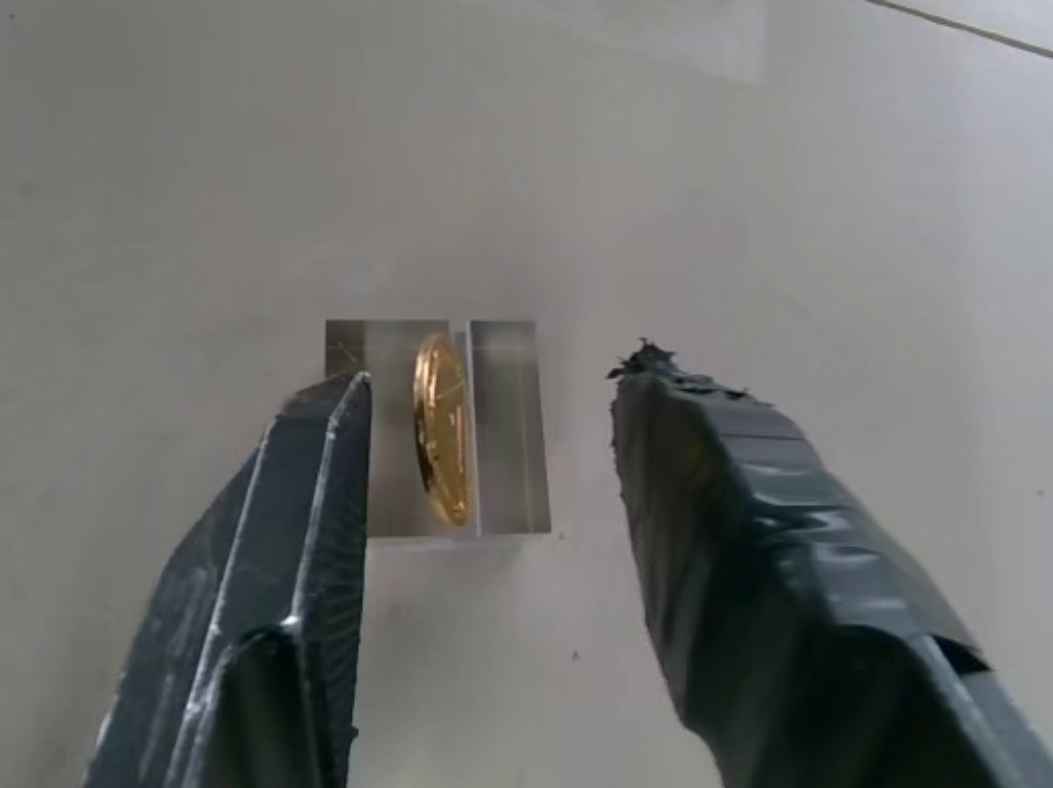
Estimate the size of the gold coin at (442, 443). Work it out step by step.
Actual size ≈ 3.0 cm
Opposite edges: (439, 334), (445, 520)
Apparent size = √((445 − 439)² + (520 − 334)²) = 186 px
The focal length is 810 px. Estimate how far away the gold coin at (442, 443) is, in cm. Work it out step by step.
Distance from the camera = focal length × actual size ÷ apparent size = 810 × 3.0 ÷ 186 = 13.1 cm
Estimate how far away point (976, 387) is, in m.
0.152
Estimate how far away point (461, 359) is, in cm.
13.6
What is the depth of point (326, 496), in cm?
7.1
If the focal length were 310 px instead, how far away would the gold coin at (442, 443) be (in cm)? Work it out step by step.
Distance from the camera = focal length × actual size ÷ apparent size = 310 × 3.0 ÷ 186 = 5.0 cm
